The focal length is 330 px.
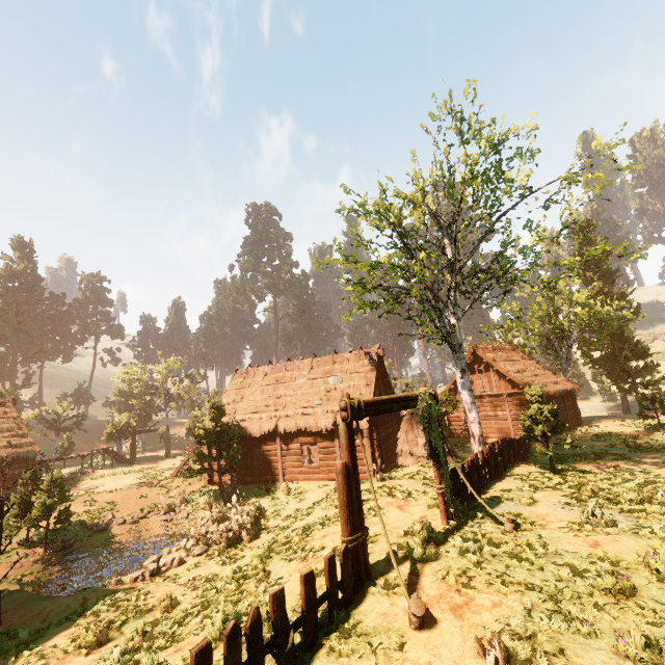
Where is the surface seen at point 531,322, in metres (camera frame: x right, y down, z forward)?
(19.60, -0.97, 32.75)

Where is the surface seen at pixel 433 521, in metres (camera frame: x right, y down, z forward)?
(2.89, 5.39, 9.50)

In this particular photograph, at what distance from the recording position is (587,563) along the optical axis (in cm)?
634

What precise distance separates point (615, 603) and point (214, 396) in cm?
6143

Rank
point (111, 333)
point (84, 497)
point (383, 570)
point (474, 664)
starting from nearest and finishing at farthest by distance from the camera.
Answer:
point (474, 664)
point (383, 570)
point (84, 497)
point (111, 333)

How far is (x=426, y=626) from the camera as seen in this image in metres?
5.30

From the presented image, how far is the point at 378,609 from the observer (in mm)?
5902

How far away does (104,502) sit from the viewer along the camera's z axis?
2178 centimetres

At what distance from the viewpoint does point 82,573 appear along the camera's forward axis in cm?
1514

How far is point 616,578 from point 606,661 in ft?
6.70

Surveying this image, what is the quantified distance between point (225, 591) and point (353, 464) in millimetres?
6045

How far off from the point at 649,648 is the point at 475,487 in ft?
23.1

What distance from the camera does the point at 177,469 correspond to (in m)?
25.7

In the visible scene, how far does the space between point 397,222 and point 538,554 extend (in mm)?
14609

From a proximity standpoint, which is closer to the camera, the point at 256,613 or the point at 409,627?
the point at 256,613

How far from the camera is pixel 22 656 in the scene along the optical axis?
816 cm

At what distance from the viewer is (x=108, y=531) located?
59.2ft

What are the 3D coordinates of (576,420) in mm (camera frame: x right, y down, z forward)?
(21538, 7761, 29391)

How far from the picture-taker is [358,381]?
21.4m

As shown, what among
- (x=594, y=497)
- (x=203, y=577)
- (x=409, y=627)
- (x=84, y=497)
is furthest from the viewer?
(x=84, y=497)

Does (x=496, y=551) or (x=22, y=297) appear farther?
(x=22, y=297)

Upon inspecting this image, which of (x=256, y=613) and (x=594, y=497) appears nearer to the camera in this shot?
(x=256, y=613)

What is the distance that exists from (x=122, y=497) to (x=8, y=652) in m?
15.7
